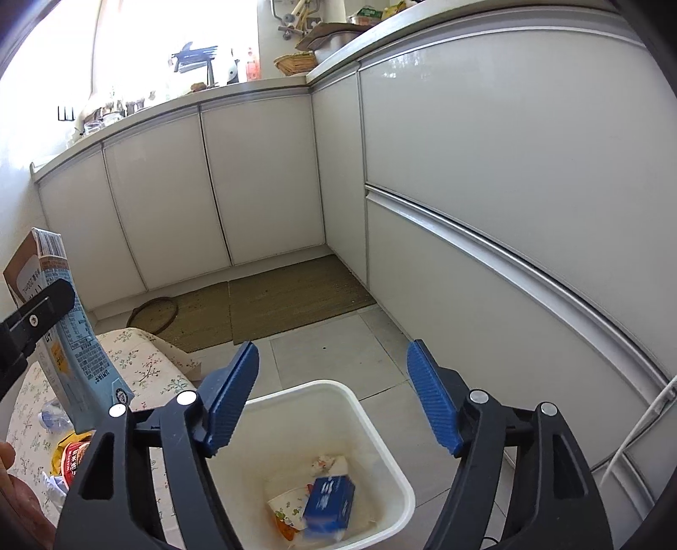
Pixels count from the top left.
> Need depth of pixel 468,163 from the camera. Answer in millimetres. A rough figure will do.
It's roughly 299mm from the lens.
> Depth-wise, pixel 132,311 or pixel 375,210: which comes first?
Pixel 375,210 is closer to the camera.
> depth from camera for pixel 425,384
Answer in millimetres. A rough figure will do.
The camera is 89mm from pixel 425,384.
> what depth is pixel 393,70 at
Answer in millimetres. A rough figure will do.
It's roughly 356mm from the lens.
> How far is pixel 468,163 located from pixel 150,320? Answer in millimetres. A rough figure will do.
Looks like 1122mm.
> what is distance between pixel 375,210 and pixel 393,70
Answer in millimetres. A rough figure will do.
~330mm
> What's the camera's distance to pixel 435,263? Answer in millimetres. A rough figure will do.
439mm from the camera.
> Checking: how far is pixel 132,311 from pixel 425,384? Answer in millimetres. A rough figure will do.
Roughly 1243mm.
